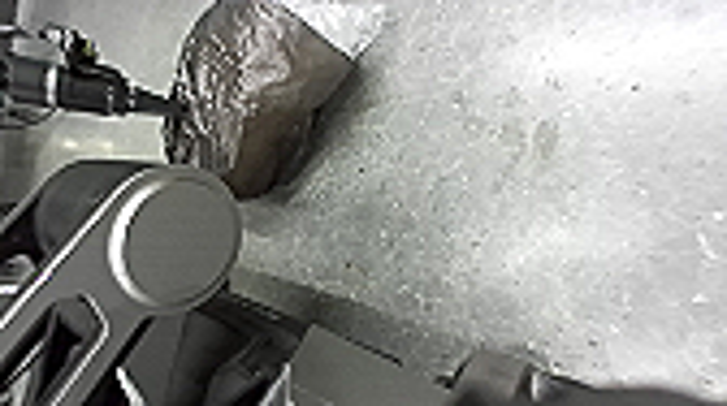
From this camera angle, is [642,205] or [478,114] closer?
[642,205]

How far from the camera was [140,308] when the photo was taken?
0.303m

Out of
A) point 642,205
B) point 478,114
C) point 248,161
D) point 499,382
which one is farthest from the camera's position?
point 248,161

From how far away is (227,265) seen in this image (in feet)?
1.119

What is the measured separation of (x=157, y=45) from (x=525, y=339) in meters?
1.123

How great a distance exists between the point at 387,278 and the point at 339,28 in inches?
14.89

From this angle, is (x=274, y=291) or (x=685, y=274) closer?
(x=685, y=274)

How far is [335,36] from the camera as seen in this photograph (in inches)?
22.76

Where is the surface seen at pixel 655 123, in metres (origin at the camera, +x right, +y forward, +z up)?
(0.295, 0.394, 0.081)

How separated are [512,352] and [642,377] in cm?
12.3

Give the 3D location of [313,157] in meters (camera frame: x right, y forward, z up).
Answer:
(-0.084, 0.669, 0.077)

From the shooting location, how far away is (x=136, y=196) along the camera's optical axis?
28.9 centimetres

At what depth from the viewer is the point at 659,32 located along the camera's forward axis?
1.310 feet

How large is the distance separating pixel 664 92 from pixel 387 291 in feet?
1.303

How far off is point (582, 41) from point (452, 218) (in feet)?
0.832

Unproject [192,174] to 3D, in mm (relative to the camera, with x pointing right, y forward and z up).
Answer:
(-135, 311, 22)

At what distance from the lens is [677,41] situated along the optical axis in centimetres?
39.0

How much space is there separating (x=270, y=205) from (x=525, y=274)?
45.7 cm

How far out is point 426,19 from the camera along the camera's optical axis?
1.863 ft

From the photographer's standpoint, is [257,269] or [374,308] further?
[257,269]

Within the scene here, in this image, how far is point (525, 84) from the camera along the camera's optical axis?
0.476 m

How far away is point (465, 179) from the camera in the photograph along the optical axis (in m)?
0.510

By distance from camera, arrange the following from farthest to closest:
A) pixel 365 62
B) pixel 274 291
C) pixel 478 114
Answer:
pixel 274 291 > pixel 365 62 > pixel 478 114
